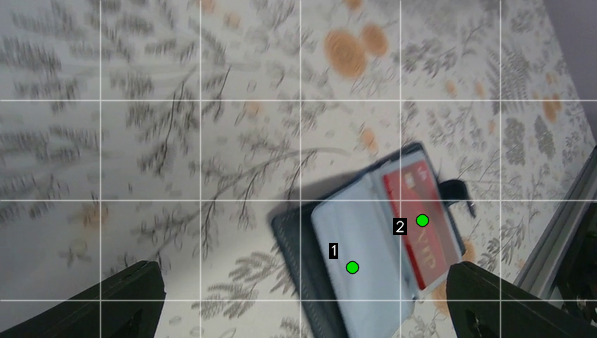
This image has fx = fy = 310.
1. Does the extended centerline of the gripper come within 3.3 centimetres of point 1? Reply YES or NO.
NO.
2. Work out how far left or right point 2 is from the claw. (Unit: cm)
Right 8.8 centimetres.
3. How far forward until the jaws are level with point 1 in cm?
6.5 centimetres.
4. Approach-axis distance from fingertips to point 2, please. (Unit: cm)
11.9 centimetres.
